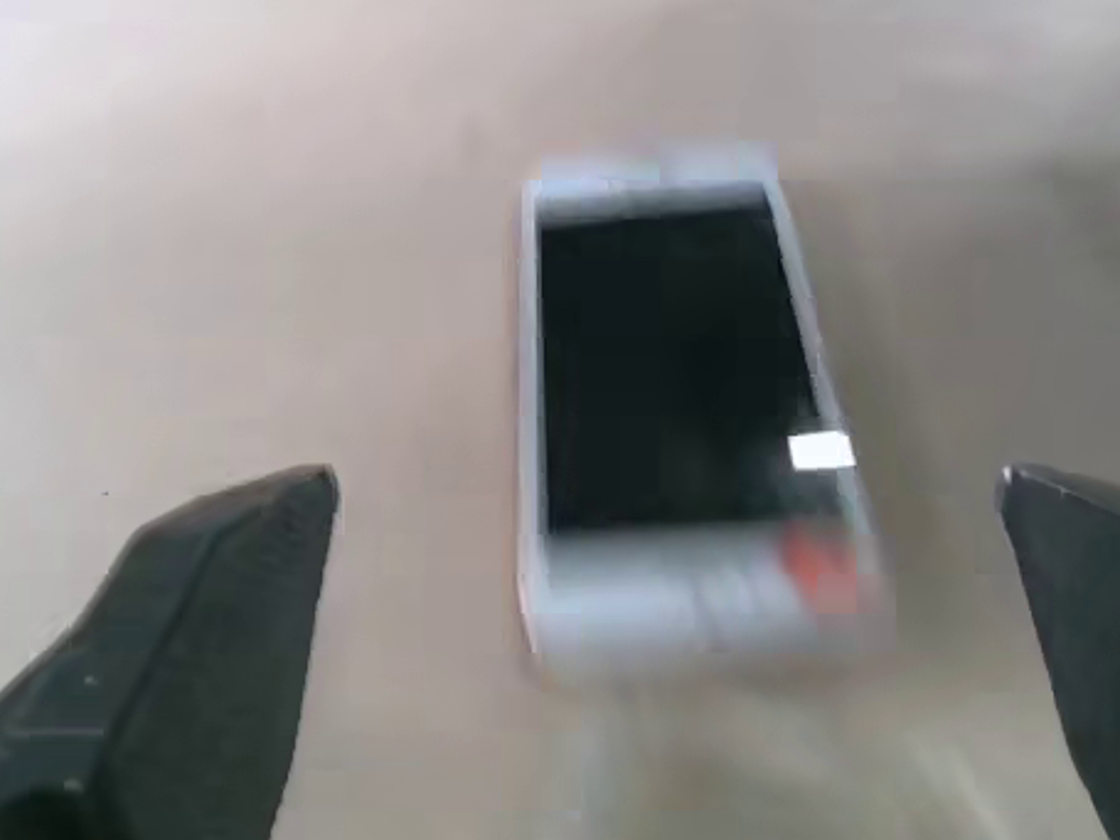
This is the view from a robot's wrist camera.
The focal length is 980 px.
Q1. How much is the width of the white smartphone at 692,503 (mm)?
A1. Roughly 55 millimeters.

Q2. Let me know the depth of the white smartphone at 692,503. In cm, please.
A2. I'd estimate 16 centimeters.

